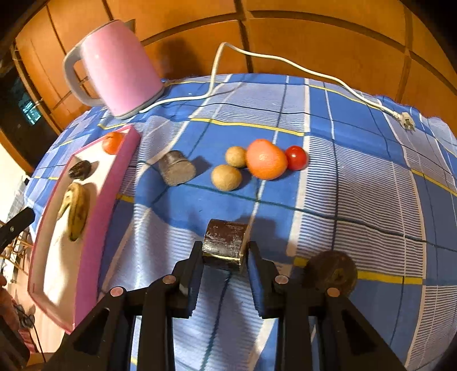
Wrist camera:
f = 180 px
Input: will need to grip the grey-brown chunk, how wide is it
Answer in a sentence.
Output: A gripper closing on the grey-brown chunk needs an opening of about 3.2 centimeters.
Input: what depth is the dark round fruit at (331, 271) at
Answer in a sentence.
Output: The distance between the lens and the dark round fruit at (331, 271) is 9.7 centimeters.
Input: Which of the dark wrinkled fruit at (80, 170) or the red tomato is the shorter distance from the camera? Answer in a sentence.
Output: The dark wrinkled fruit at (80, 170) and the red tomato differ in depth, and the closer of them is the red tomato.
